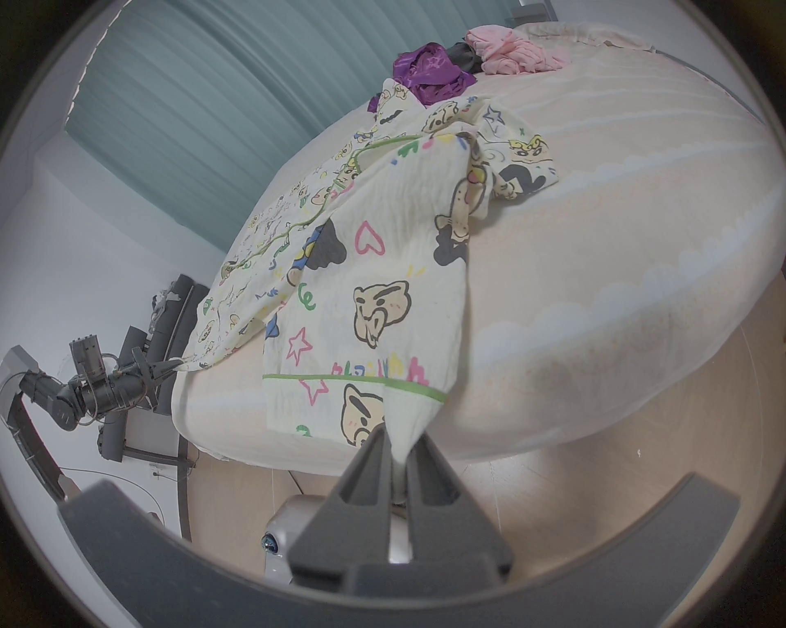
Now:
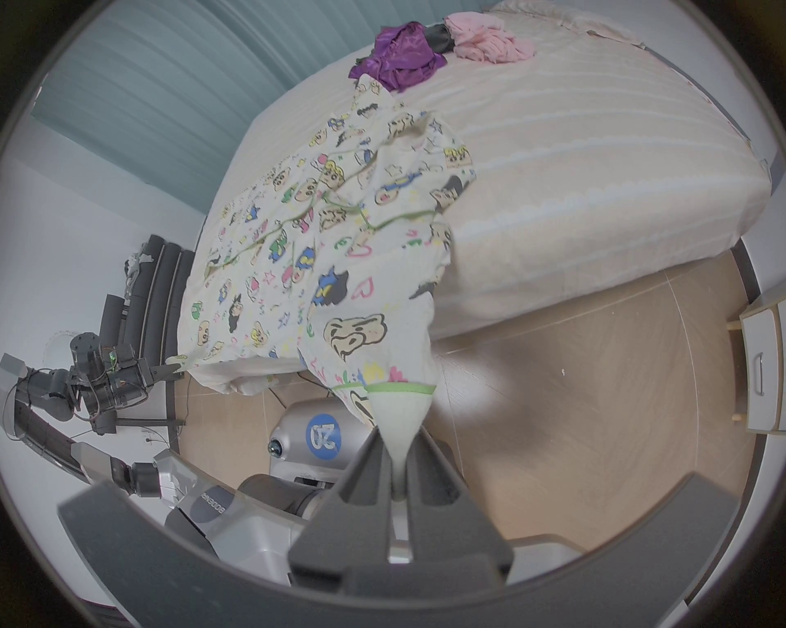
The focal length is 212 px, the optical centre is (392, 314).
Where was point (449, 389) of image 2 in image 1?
[495, 479]
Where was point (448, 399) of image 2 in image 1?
[494, 490]
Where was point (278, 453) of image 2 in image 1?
[273, 549]
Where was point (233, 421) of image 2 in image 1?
[240, 477]
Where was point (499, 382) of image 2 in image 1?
[559, 473]
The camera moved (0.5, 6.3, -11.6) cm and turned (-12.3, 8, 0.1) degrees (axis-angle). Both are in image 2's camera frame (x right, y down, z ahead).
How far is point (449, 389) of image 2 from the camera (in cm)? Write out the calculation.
Match in image 1: (495, 479)
Lens distortion: too large to triangulate
Depth by eye ≈ 56.4 cm
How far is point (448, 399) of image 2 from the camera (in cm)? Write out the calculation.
Match in image 1: (494, 490)
Lens distortion: too large to triangulate
Depth by eye ≈ 55.8 cm
